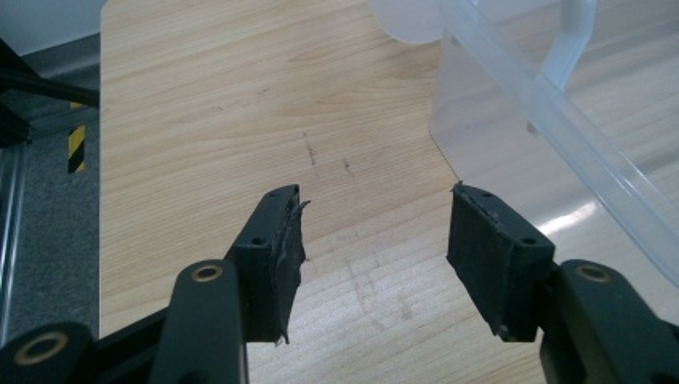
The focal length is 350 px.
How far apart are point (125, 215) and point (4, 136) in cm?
122.0

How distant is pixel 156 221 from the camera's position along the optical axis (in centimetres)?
22.9

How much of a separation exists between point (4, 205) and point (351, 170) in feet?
3.964

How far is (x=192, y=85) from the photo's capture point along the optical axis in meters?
0.289

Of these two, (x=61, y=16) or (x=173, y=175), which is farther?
(x=61, y=16)

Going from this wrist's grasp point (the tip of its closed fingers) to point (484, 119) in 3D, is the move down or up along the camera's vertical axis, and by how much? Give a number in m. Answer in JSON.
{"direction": "up", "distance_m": 0.044}

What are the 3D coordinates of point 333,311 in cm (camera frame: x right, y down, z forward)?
(-0.3, 6.6, 19.2)

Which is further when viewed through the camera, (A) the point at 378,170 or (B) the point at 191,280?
(A) the point at 378,170

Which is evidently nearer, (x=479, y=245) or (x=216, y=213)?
(x=479, y=245)

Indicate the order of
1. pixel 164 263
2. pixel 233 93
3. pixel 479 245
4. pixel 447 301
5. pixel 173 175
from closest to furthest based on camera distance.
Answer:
pixel 479 245 < pixel 447 301 < pixel 164 263 < pixel 173 175 < pixel 233 93

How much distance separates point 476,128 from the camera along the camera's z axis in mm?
185

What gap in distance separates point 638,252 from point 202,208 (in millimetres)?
259

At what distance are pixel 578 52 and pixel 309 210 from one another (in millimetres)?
158

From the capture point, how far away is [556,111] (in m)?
0.120

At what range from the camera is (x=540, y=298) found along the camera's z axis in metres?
0.073

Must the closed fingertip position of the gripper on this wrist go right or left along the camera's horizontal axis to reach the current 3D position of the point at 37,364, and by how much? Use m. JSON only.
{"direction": "left", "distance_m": 0.053}

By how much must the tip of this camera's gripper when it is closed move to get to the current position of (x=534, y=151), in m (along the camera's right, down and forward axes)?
(0.074, -0.025, 0.036)

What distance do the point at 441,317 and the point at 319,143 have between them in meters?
0.138

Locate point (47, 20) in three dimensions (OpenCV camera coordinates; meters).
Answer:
(-0.963, -0.564, 1.137)

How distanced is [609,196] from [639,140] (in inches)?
6.48

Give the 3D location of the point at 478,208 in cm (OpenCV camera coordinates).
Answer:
(3.5, 0.4, 8.8)

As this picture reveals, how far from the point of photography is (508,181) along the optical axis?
0.584ft

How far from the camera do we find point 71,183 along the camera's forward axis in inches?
39.58

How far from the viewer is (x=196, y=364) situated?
0.049 metres

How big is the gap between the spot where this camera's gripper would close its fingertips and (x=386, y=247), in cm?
9.8

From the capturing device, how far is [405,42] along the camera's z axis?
26.9 cm

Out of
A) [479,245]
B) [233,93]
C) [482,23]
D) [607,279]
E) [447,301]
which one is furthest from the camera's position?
[233,93]
